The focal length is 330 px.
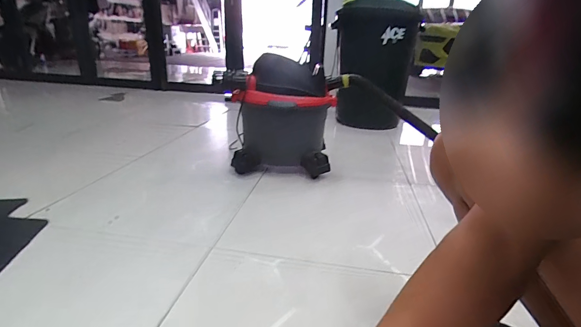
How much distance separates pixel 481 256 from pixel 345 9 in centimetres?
189.4

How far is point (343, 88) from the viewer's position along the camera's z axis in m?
1.386

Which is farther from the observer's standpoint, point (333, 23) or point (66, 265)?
point (333, 23)

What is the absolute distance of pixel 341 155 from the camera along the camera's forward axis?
1.799 metres

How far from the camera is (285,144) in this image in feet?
4.673

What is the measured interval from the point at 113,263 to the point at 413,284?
0.785 m

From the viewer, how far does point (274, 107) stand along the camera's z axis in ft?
4.000

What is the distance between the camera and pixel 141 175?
125.5 cm

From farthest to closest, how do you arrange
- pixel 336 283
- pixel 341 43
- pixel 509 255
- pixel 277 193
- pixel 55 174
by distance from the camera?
pixel 341 43 > pixel 55 174 > pixel 277 193 > pixel 336 283 > pixel 509 255

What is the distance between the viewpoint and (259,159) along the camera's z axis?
4.358 ft

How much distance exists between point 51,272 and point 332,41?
198.8cm

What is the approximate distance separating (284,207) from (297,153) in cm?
29.6

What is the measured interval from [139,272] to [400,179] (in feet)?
3.300

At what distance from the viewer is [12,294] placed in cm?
73.6

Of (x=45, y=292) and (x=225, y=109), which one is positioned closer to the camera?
(x=45, y=292)

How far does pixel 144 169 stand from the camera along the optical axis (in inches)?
52.58

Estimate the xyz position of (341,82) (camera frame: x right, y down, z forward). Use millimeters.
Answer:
(212, -337, 1354)

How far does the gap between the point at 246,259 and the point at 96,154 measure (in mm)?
1362

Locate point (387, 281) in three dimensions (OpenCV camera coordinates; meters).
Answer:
(0.228, 0.278, 0.765)

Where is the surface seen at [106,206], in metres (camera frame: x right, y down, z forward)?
(-0.585, 0.136, 1.035)

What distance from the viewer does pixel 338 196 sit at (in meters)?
1.285

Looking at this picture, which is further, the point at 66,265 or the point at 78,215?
the point at 78,215

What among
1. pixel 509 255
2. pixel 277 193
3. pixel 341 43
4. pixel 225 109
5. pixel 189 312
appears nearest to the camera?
pixel 509 255
